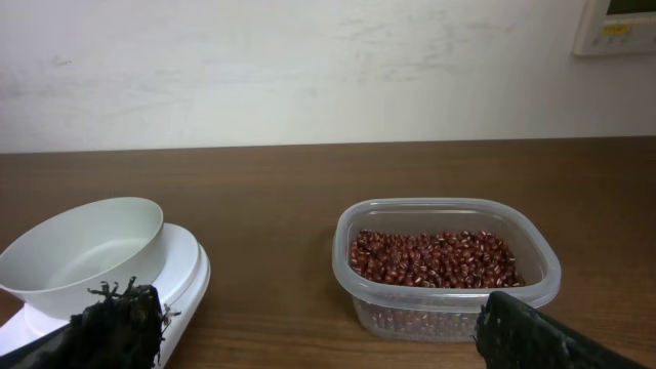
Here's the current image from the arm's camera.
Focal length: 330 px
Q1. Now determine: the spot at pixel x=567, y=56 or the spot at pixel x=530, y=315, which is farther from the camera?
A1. spot at pixel x=567, y=56

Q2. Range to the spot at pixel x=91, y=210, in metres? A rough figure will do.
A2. 0.32

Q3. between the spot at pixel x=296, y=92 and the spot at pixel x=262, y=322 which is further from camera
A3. spot at pixel x=296, y=92

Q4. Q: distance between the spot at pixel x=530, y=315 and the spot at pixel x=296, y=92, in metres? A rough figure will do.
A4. 0.56

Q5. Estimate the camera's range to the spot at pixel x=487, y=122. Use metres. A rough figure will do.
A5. 0.58

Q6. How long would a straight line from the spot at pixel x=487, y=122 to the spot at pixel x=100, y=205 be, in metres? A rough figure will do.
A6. 0.58

